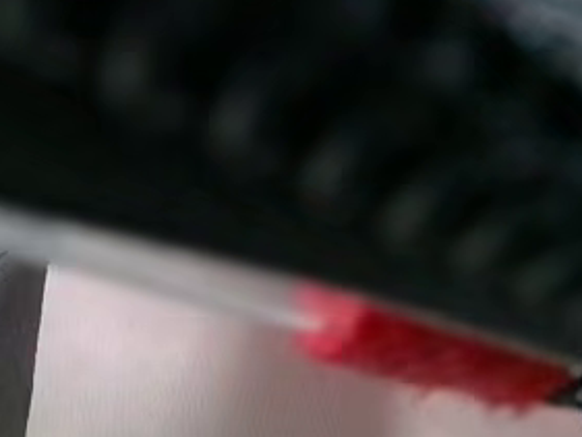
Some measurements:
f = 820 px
Estimate how far from the lens the point at [483, 270] is. [cm] Leave out the unit.
6.7
What's the distance to the point at [137, 17] from the camera position? [cm] Leave out the unit.
5.9
Quick one: depth of the point at [125, 406]? [cm] Leave out the unit.
11.8
Tell me if the point at [293, 38] is nearer to the camera than 4 cm. Return a boolean.
false
Distance from camera to the point at [121, 7]: does it exceed 4 cm? Return a boolean.
true
depth of the point at [326, 63]
[cm] Leave out the unit.
6.7
How far does the point at [23, 288] lie from the point of view of this shot? [cm] Leave out the unit.
8.8
how far apart the point at [326, 63] and the point at [125, 406]
[cm] Leave out the unit.
7.0
